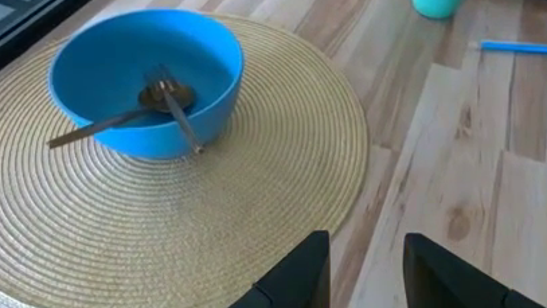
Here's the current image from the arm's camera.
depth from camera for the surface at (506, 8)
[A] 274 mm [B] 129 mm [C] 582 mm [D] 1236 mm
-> [C] 582 mm
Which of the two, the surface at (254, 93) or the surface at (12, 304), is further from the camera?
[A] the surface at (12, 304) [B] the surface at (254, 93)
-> [B] the surface at (254, 93)
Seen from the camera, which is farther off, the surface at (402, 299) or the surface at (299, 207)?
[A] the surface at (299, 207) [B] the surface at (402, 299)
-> [A] the surface at (299, 207)
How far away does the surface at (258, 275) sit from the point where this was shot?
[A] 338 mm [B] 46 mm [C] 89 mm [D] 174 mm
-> [A] 338 mm
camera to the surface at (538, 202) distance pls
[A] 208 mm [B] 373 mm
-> [B] 373 mm
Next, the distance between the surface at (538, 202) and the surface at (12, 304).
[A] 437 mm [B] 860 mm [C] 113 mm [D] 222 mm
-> [A] 437 mm
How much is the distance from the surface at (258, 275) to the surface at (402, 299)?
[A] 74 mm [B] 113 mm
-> [B] 113 mm
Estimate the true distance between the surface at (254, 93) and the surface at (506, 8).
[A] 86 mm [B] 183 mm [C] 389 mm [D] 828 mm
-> [C] 389 mm
